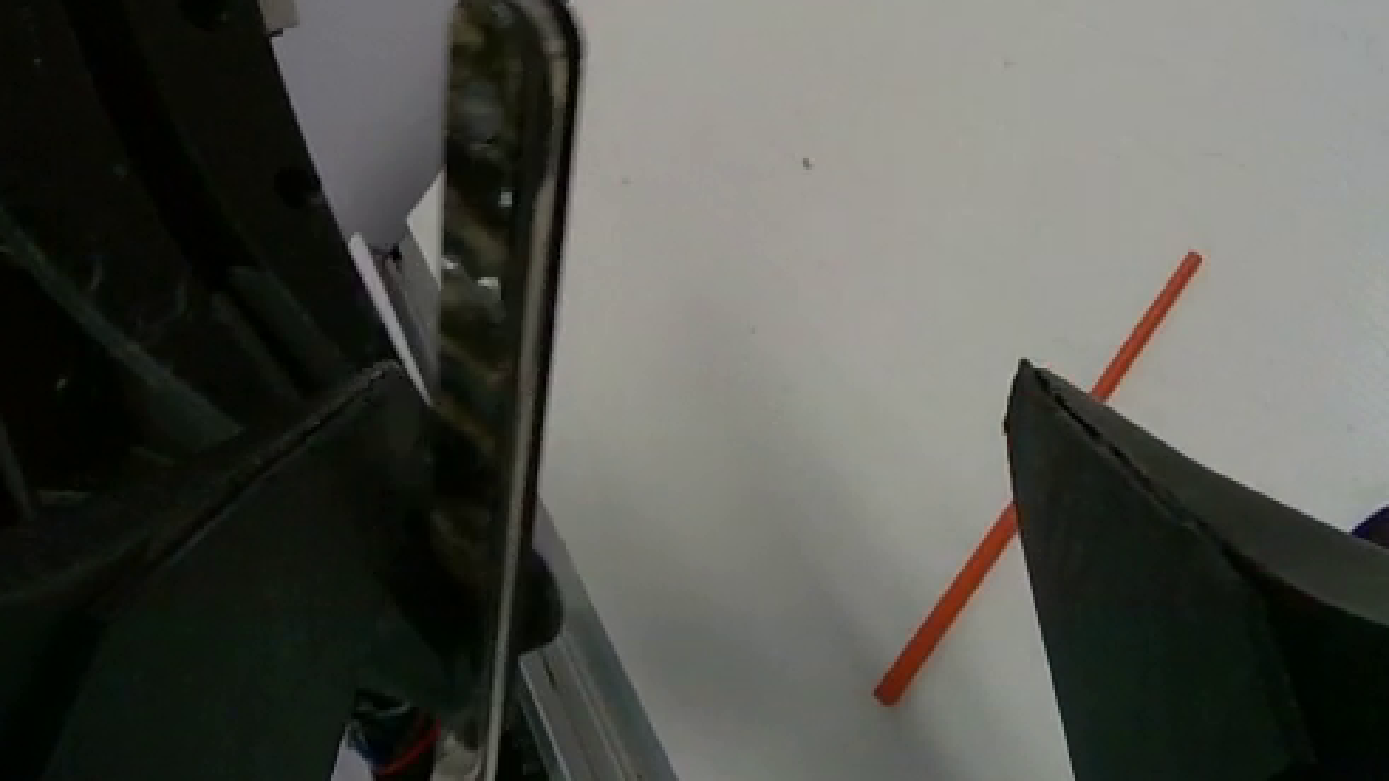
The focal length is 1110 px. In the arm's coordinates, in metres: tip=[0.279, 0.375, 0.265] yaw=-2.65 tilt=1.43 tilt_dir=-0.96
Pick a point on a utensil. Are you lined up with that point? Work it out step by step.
Utensil: at (493, 312)
Spot straight below the gripper: (712, 394)
Gap right in the picture: about -0.002 m
Gap up in the picture: about -0.001 m
Picture right, in the arm's axes = (cos(yaw), sin(yaw)) = (cos(-2.65), sin(-2.65)) = (-0.882, -0.472)
Picture up, in the arm's axes = (-sin(yaw), cos(yaw)) = (0.472, -0.882)
Move = gap right * picture right + gap up * picture up = -0.002 * (-0.882, -0.472) + (-0.001) * (0.472, -0.882) = (0.001, 0.002) m
Target = tip + move = (0.279, 0.375) + (0.001, 0.002) = (0.280, 0.377) m
Length of the move = sqrt(0.001^2 + 0.002^2) = 0.002 m
Lined up (within 0.02 m)? 0.002 < 0.02, so yes
